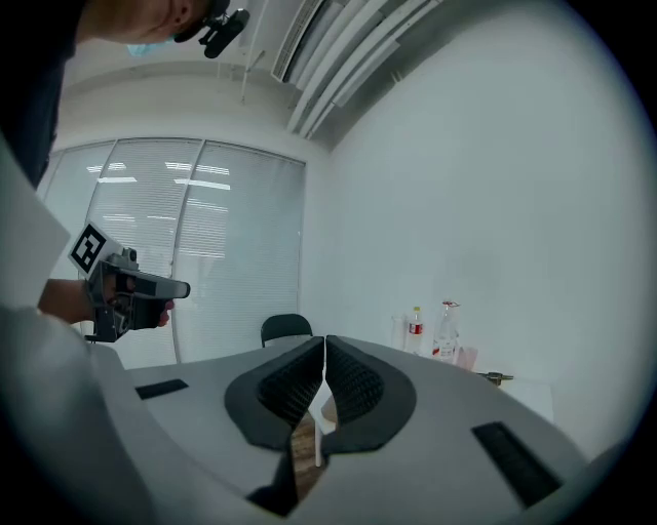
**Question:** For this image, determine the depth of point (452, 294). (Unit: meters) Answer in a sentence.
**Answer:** Relative to the camera, point (452, 294) sits at a depth of 0.55 m.

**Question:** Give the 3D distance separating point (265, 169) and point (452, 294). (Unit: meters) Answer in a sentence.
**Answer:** Point (265, 169) and point (452, 294) sit about 1.75 m from each other.

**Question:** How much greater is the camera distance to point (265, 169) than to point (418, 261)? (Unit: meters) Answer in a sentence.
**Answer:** Along the viewing axis, point (265, 169) lies beyond point (418, 261) by 0.64 m.

